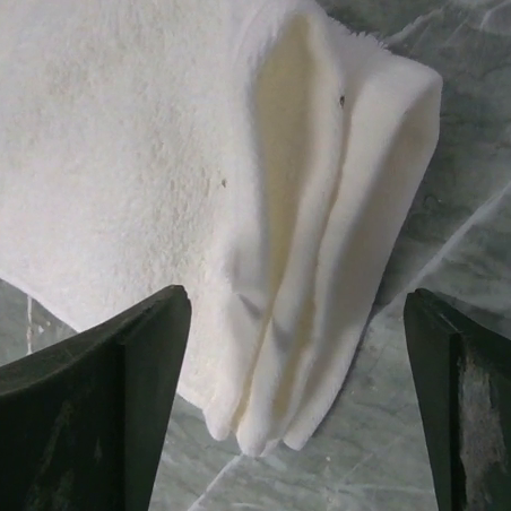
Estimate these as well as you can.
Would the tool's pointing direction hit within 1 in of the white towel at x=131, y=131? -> nope
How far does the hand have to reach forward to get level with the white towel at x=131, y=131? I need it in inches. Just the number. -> 2.0
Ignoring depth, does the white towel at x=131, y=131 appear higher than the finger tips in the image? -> yep
